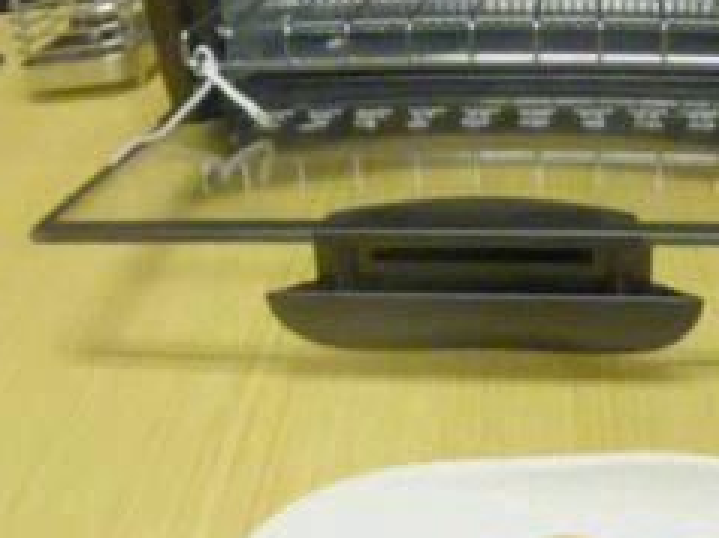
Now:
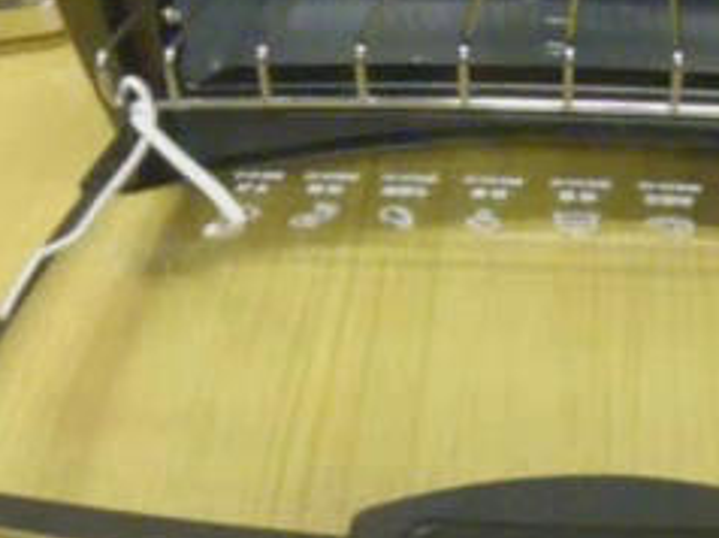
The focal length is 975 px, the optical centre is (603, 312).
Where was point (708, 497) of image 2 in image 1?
[531, 200]
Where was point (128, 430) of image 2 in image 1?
[177, 269]
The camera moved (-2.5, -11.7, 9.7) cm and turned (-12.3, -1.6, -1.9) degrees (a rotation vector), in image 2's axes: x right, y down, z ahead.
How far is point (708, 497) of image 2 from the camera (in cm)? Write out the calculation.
In image 1: (531, 200)
Lens distortion: too large to triangulate
Depth by eye ≈ 13.9 cm
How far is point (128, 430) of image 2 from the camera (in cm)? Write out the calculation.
In image 1: (177, 269)
Lens distortion: too large to triangulate
Depth by eye ≈ 20.0 cm
